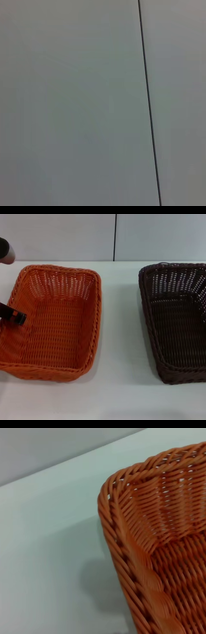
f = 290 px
[request] Need depth of the pale wall @ column 51, row 105 from the camera. Tell me briefly.
[reply] The camera is 50.1 cm from the pale wall @ column 51, row 105.
[request] Tell me the distance between the spot at pixel column 74, row 13 and the pale wall @ column 51, row 105. Tell me briefly.
[reply] My estimate is 17.4 cm.
[request] Find the distance between the spot at pixel column 74, row 13 and the camera. Tell me briefly.
[reply] It's roughly 53.5 cm from the lens.
